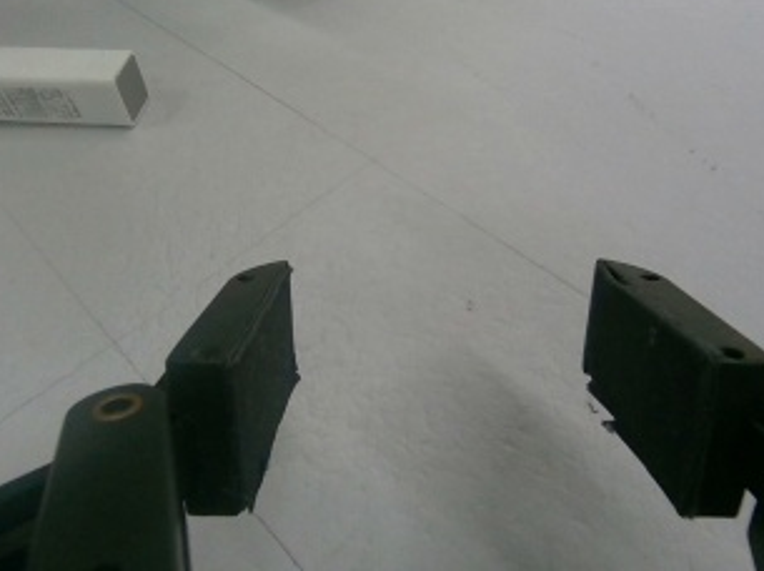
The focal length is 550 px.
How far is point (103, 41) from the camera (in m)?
0.223
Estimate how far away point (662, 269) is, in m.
0.149
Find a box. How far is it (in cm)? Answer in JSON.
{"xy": [1, 86], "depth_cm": 17.6}
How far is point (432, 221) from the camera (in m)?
0.160
